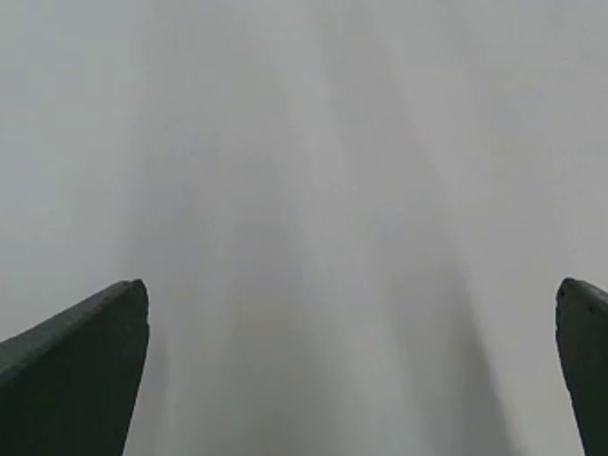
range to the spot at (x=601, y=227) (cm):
21.9
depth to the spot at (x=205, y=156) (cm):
24.6
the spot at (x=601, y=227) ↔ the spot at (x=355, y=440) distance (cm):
10.2
